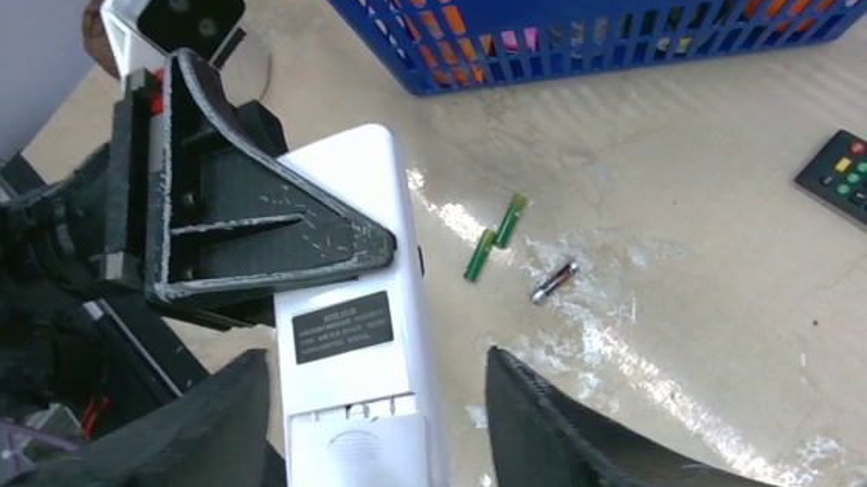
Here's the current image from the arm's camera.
> How far do the fingertips need to slide left or right to match up with the remote control @ x=833, y=177?
right 31.3cm
> In the direction the gripper is pointing, how far off is the remote control @ x=833, y=177?
24.4cm
